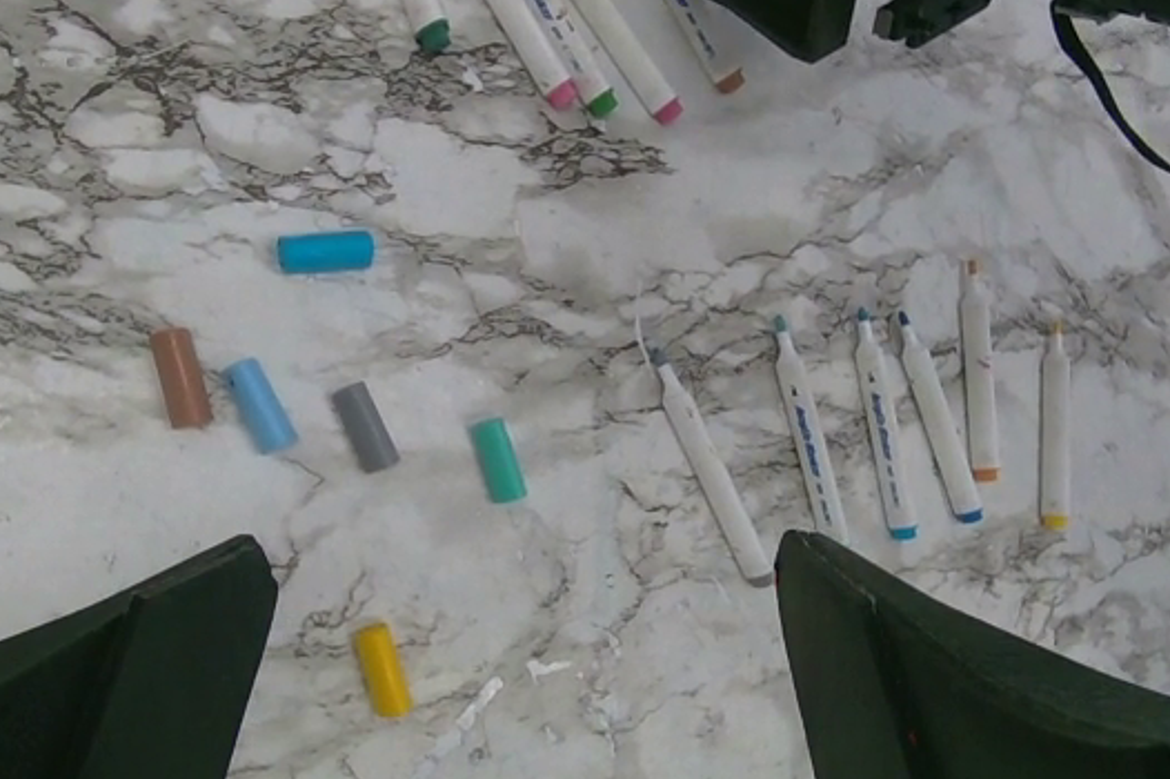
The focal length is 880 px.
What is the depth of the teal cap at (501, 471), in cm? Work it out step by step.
Physical size ≈ 3.0 cm
Edges: (486, 422), (510, 501)
Size in pixels = √((510 − 486)² + (501 − 422)²) = 83 px
Distance = focal length × physical size / size in pixels = 880 × 3.0 / 83 = 31.8 cm
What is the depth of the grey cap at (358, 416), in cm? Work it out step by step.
Physical size ≈ 2.9 cm
Edges: (346, 389), (383, 467)
Size in pixels = √((383 − 346)² + (467 − 389)²) = 86 px
Distance = focal length × physical size / size in pixels = 880 × 2.9 / 86 = 29.7 cm
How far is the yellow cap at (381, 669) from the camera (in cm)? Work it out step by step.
Physical size ≈ 3.2 cm
Edges: (369, 626), (395, 715)
Size in pixels = √((395 − 369)² + (715 − 626)²) = 93 px
Distance = focal length × physical size / size in pixels = 880 × 3.2 / 93 = 30.3 cm
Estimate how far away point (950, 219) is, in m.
0.45
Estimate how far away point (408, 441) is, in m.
0.31
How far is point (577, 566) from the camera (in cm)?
34.1
